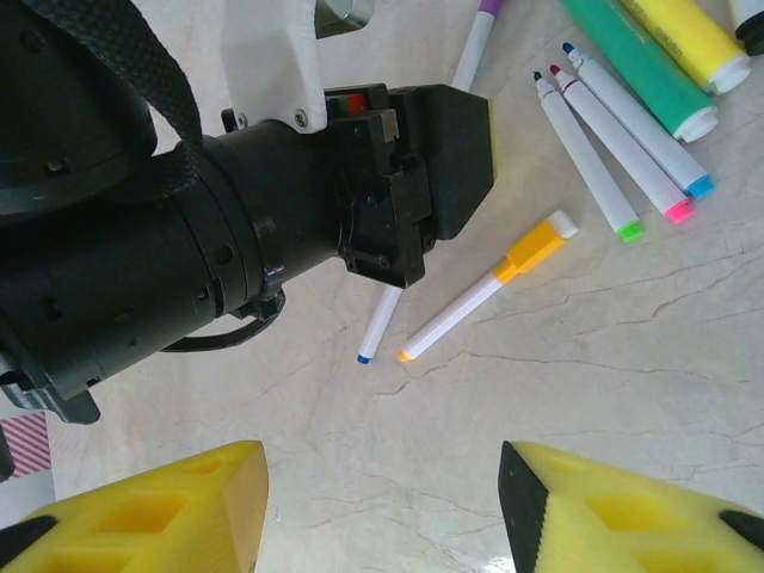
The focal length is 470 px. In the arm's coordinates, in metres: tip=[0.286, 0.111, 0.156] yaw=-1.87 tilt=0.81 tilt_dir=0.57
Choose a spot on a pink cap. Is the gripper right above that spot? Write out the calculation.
Pink cap: at (681, 211)
Where the gripper would land: (588, 372)
Gap right in the image ≈ 0.037 m
Gap up in the image ≈ 0.065 m
Image right, in the arm's axes = (cos(yaw), sin(yaw)) = (cos(-1.87), sin(-1.87)) = (-0.295, -0.956)
Image up, in the arm's axes = (-sin(yaw), cos(yaw)) = (0.956, -0.295)
Move = gap right × image right + gap up × image up = 0.037 × (-0.295, -0.956) + 0.065 × (0.956, -0.295) = (0.051, -0.055) m
New position = tip + move = (0.286, 0.111) + (0.051, -0.055) = (0.337, 0.056) m
Length of the move = √(0.051² + (-0.055)²) = 0.075 m
Lined up (within 0.02 m)? 0.075 ≥ 0.02, so no
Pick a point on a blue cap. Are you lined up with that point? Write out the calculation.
Blue cap: at (704, 185)
Where the gripper would land: (588, 372)
Gap right in the image ≈ 0.044 m
Gap up in the image ≈ 0.073 m
Image right, in the arm's axes = (cos(yaw), sin(yaw)) = (cos(-1.87), sin(-1.87)) = (-0.295, -0.956)
Image up, in the arm's axes = (-sin(yaw), cos(yaw)) = (0.956, -0.295)
Move = gap right × image right + gap up × image up = 0.044 × (-0.295, -0.956) + 0.073 × (0.956, -0.295) = (0.057, -0.064) m
New position = tip + move = (0.286, 0.111) + (0.057, -0.064) = (0.343, 0.047) m
Length of the move = √(0.057² + (-0.064)²) = 0.086 m
Lined up (within 0.02 m)? 0.086 ≥ 0.02, so no
